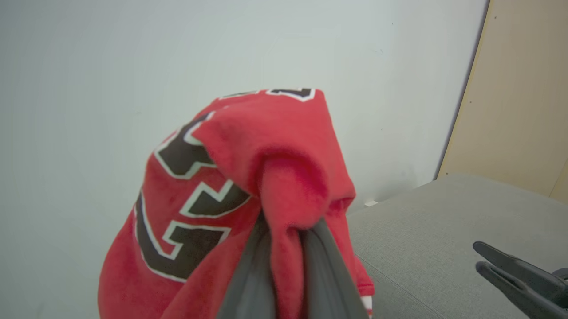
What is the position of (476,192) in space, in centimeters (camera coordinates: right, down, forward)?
(70.6, 8.5, 77.1)

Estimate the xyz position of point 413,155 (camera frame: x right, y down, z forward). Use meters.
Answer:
(0.768, -0.079, 1.273)

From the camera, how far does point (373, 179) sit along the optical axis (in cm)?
108.9

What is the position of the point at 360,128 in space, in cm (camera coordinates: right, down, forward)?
(31.9, -16.9, 90.1)

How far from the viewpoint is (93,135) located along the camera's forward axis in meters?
0.413

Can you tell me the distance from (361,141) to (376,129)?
106mm

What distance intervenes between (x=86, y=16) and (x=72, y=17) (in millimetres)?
21

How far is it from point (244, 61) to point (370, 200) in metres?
0.913

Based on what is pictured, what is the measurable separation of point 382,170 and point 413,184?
47.3 cm

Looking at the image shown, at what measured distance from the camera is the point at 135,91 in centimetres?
43.3

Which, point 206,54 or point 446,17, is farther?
point 446,17

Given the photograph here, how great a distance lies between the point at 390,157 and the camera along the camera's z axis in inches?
43.78

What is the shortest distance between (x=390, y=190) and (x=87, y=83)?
1.326m

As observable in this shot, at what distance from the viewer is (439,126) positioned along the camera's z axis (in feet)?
4.516

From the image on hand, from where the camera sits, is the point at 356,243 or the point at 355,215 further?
the point at 355,215

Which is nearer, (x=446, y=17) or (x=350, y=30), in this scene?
(x=350, y=30)

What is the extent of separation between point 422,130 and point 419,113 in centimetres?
14.0

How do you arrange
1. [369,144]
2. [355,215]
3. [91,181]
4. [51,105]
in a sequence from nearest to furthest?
[51,105]
[91,181]
[355,215]
[369,144]

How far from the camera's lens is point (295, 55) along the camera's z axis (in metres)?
0.620

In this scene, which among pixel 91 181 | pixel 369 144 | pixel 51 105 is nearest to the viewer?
pixel 51 105

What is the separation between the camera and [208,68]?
0.499 m

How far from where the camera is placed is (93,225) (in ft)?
1.493

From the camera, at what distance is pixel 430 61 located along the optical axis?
1.067 metres
